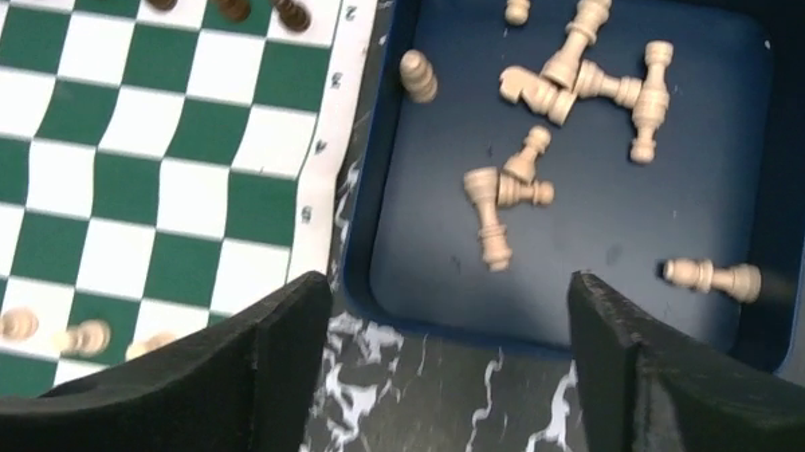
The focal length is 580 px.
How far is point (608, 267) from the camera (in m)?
0.287
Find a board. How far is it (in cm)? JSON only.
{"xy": [129, 130], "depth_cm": 30.6}
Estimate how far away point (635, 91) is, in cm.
28.3
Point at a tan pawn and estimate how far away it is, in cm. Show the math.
Location: (690, 274)
Endpoints: (665, 273), (759, 285)
Span in pixels = √((759 - 665)² + (285 - 273)²) = 95 px
True span ≈ 4.3 cm
Distance from the camera = focal length · true span / span in pixels = 580 · 4.3 / 95 = 26.3 cm
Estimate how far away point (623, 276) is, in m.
0.286
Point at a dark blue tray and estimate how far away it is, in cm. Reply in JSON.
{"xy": [737, 3], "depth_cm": 28.6}
